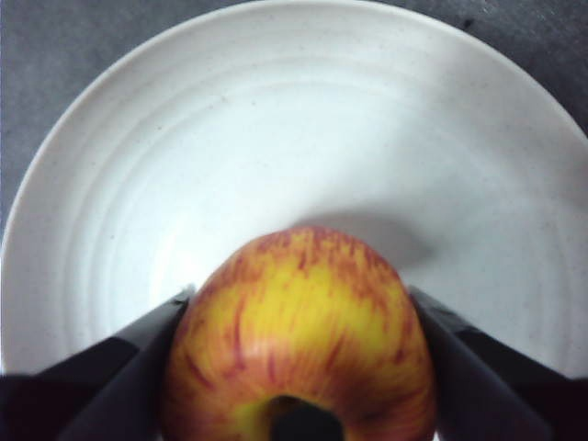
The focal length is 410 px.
I want to know how far the plate at (x=275, y=118) is from the camera. In mm, please. Answer: 140
Tell me how far into the scene the apple at (x=299, y=331) sits, measured from the camera. In mm, please. Answer: 78
What is the depth value of the point at (x=435, y=42) in mm? Answer: 120
What is the depth value of the point at (x=290, y=388) in mm? Answer: 78
So is the point at (x=299, y=225) further from the camera than 200mm, would you say? Answer: no
which one closer to camera, the point at (x=556, y=121) or the point at (x=199, y=202)? Answer: point at (x=556, y=121)
What distance separates the point at (x=299, y=225) from the plate at (x=275, y=118) in mm? Answer: 37
